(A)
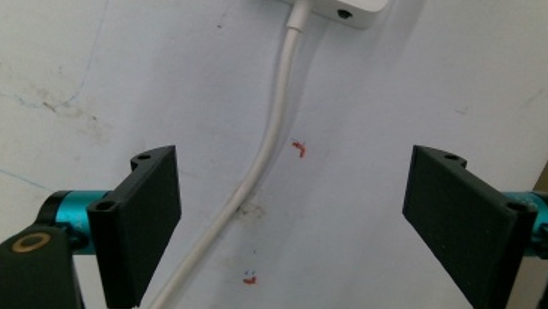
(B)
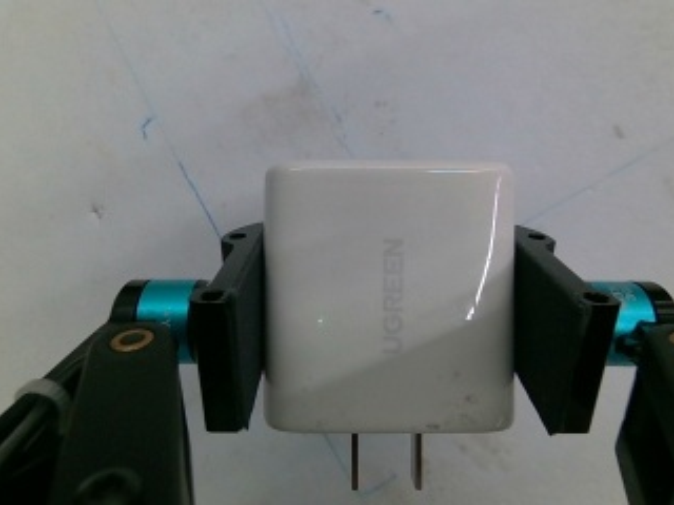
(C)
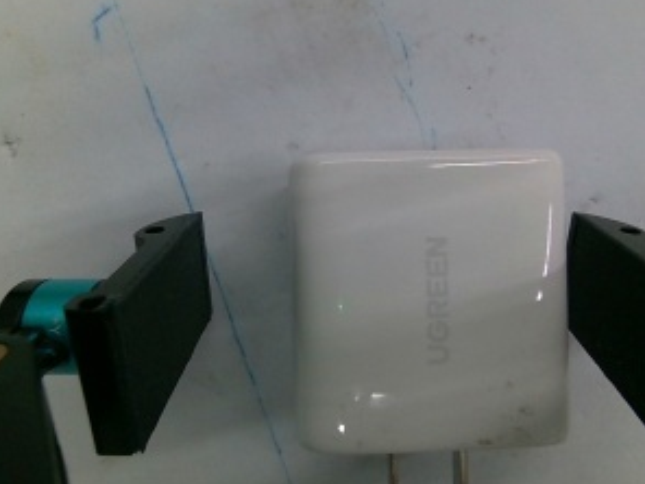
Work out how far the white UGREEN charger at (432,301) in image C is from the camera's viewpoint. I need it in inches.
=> 3.0
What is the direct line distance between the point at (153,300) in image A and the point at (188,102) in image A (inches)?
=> 5.5
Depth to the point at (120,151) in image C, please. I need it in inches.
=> 4.0
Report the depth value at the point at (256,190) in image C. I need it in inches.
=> 4.0
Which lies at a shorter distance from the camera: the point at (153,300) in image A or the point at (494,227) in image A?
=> point at (494,227) in image A
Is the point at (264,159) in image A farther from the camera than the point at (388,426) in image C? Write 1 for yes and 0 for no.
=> 1
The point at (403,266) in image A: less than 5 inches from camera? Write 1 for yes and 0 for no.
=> 0
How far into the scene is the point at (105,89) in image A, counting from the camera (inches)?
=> 8.5
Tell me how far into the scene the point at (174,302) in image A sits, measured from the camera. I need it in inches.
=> 8.7
